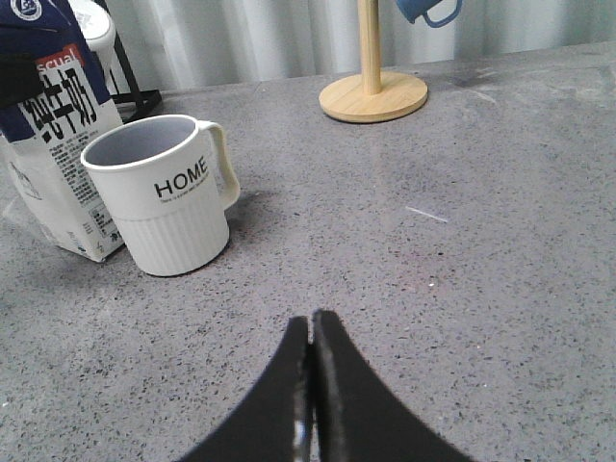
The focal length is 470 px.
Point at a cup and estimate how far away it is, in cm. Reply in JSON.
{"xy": [148, 166], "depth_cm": 30.2}
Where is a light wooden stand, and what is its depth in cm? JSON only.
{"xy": [375, 95], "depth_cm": 55.4}
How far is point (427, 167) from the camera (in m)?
0.428
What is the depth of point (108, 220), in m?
0.380
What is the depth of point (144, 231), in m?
0.329
